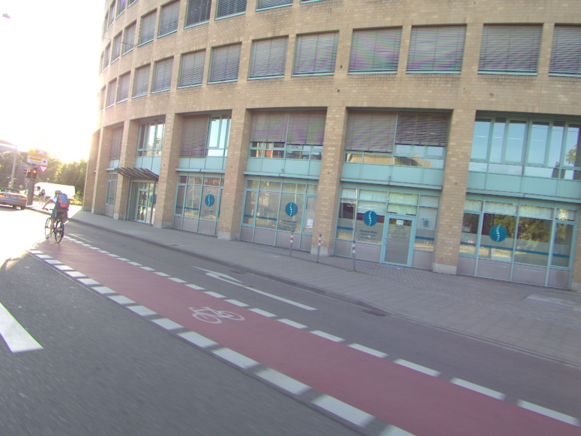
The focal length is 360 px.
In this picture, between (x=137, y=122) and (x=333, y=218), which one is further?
(x=137, y=122)

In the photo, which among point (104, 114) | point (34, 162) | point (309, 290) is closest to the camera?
point (309, 290)

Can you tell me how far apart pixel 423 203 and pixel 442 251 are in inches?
92.9

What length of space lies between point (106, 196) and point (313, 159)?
19965 mm

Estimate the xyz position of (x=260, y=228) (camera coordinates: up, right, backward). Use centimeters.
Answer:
(-55, -156, -1903)

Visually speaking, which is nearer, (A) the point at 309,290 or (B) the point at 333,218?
(A) the point at 309,290

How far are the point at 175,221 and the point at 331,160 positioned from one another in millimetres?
11062

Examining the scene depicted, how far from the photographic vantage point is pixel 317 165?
58.5 ft

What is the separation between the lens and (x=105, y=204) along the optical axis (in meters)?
29.9

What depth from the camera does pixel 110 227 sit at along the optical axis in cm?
1992

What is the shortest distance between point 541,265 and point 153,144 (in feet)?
75.6

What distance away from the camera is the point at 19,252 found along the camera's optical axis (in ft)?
29.5

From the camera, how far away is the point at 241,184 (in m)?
19.3

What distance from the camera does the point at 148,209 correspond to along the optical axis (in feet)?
80.0

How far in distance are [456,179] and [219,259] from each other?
10.2 meters

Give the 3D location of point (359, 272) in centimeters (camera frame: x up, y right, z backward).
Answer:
(-181, 239, -1222)

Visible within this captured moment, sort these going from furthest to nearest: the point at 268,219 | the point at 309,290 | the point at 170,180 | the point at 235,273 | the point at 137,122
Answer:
the point at 137,122, the point at 170,180, the point at 268,219, the point at 235,273, the point at 309,290

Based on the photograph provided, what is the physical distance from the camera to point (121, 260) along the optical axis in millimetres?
9877

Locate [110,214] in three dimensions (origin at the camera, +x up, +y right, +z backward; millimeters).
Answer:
(276, -14266, -28849)

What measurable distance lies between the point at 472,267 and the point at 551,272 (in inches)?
120

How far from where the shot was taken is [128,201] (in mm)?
25235

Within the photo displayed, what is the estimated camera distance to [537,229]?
18.0 metres

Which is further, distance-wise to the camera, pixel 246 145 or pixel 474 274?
pixel 246 145
